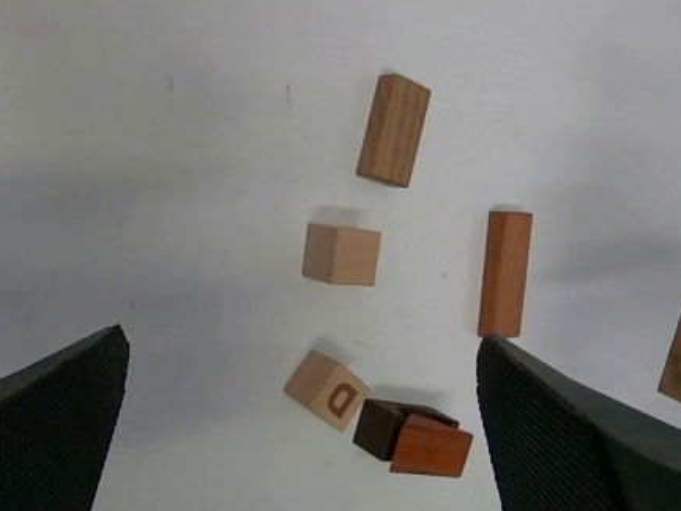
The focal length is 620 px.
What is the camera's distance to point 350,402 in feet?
1.133

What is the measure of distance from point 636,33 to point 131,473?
1.593 ft

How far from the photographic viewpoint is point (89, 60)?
268mm

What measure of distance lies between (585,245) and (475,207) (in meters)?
0.134

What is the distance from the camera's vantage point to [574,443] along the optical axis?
0.090m

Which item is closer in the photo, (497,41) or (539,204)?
(497,41)

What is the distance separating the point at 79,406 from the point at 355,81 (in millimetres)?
271

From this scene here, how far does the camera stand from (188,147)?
300mm

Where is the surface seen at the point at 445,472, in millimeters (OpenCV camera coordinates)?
(65, 135, 383)

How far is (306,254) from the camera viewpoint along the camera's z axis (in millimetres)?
346

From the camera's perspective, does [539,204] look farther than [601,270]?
No

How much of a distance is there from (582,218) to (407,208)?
7.21 inches

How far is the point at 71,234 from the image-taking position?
0.901 ft

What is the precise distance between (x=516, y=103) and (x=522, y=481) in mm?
360

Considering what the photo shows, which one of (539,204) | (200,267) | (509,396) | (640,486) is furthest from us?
(539,204)

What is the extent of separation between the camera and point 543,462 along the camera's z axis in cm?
10.2

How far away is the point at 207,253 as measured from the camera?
314 mm

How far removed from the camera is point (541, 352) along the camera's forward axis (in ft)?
1.602

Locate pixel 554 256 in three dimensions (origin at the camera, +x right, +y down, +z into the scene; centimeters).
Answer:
(16.4, 0.1, 48.0)

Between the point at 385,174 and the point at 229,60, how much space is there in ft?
0.351

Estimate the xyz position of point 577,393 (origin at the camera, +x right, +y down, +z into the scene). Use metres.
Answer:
(0.039, 0.023, 0.103)

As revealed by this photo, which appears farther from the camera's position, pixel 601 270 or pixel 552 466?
pixel 601 270

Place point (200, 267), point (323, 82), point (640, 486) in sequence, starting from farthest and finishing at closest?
point (323, 82)
point (200, 267)
point (640, 486)
